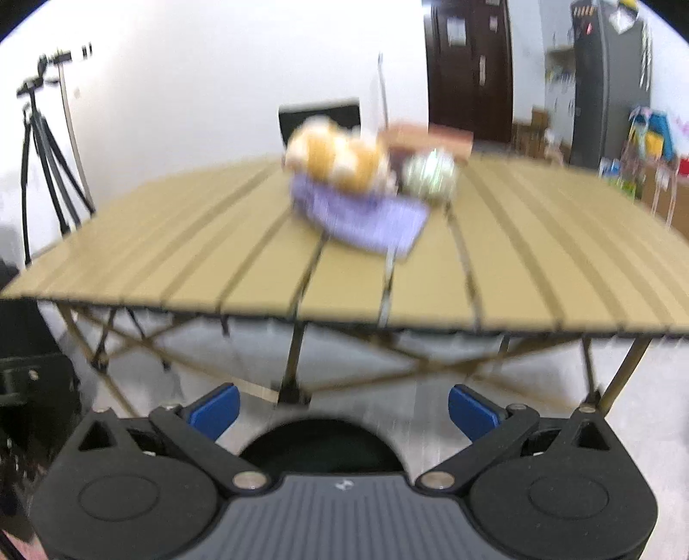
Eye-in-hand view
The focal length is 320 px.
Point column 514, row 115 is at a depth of 119.9 in.
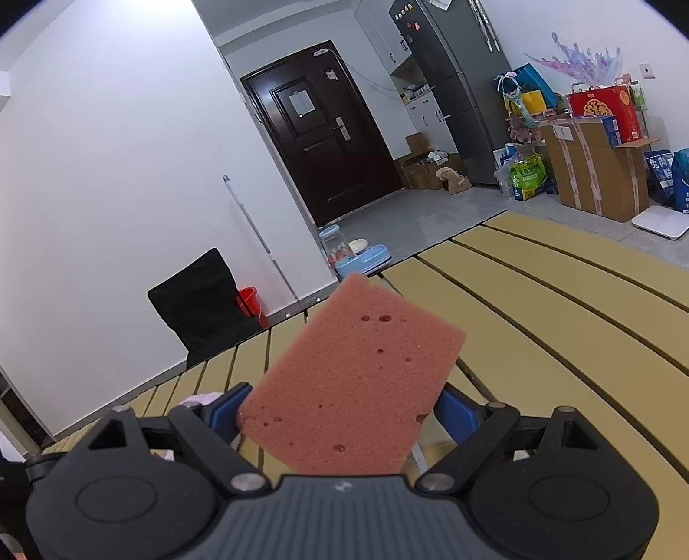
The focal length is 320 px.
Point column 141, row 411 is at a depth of 16.0 in.
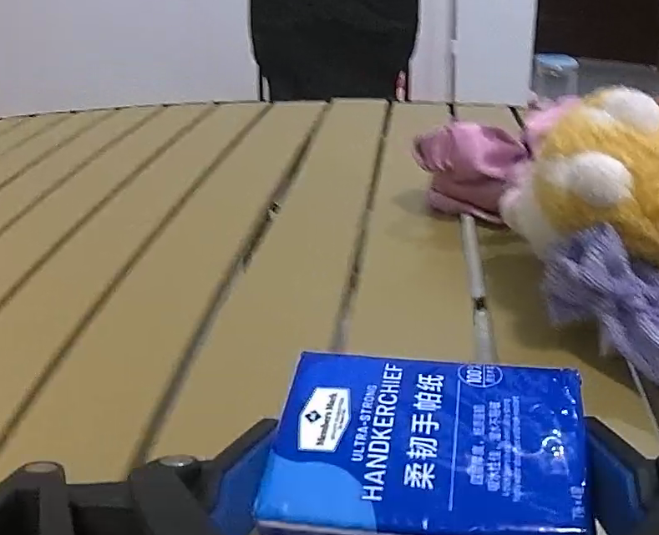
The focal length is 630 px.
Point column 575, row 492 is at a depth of 4.6 in.
